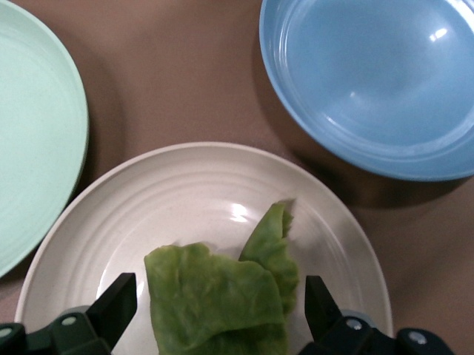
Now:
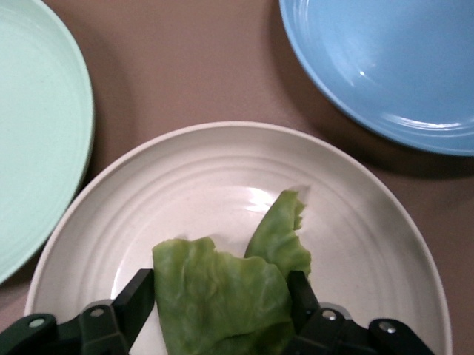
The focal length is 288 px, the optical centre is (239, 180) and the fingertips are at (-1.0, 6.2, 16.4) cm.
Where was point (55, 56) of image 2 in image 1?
[54, 72]
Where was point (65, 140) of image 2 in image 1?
[60, 150]
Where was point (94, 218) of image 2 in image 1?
[84, 223]
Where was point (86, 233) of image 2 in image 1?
[76, 237]
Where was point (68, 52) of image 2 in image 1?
[66, 71]
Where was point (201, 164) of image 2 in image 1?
[184, 178]
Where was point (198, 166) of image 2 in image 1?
[182, 179]
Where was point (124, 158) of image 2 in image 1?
[113, 171]
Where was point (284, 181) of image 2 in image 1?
[259, 195]
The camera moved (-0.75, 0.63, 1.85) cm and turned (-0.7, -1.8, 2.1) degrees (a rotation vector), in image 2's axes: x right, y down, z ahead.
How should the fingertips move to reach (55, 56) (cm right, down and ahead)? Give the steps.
Same point in image 1: (54, 72)
Lens distortion: small
Corrected for the turn = (54, 72) rotated by (0.7, 1.8, -2.1) degrees = (62, 77)
Parallax in y = 77 − 56 = 21 px
Pixels from centre = 77 − 180 = -103 px
Depth = (focal length × move down − pixels from centre × move ahead) / parallax = (288 × 0.63 − (-103) × 1.85) / 21 = (181.44 − (-190.55)) / 21 = 371.99 / 21 = 17.7 cm
Right of the camera ≈ -11.5 cm
Down from the camera ≈ -7.7 cm
Offset = (right, down, depth) − fingertips = (-11.5, -7.7, 17.7) − (-1.0, 6.2, 16.4) = (-10.5, -13.9, 1.3) cm
Would the fingertips close on that exact spot? no
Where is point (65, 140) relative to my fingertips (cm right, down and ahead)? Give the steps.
Same point in image 1: (60, 150)
Lens distortion: small
Corrected for the turn = (60, 150) rotated by (0.7, 1.8, -2.1) degrees = (71, 153)
Parallax in y = 153 − 140 = 13 px
Pixels from centre = 153 − 180 = -27 px
Depth = (focal length × move down − pixels from centre × move ahead) / parallax = (288 × 0.63 − (-27) × 1.85) / 13 = (181.44 − (-49.95)) / 13 = 231.39 / 13 = 17.8 cm
Right of the camera = (x − centre x) × depth / focal length = (65 − 239) × 17.8 / 288 = -10.8 cm
Down from the camera = (y − centre y) × depth / focal length = (140 − 180) × 17.8 / 288 = -2.5 cm
Offset = (right, down, depth) − fingertips = (-10.8, -2.5, 17.8) − (-1.0, 6.2, 16.4) = (-9.8, -8.7, 1.4) cm
Would the fingertips close on that exact spot? no
